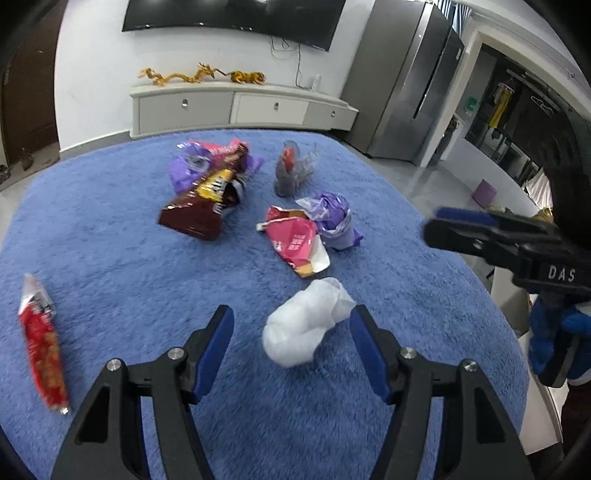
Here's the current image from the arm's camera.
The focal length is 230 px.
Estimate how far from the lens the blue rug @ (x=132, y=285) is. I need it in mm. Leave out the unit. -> 136
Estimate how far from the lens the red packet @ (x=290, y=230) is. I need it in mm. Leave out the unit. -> 176
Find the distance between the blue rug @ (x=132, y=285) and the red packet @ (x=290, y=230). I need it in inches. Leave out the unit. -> 5.1
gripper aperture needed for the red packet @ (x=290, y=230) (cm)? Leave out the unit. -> 3.7
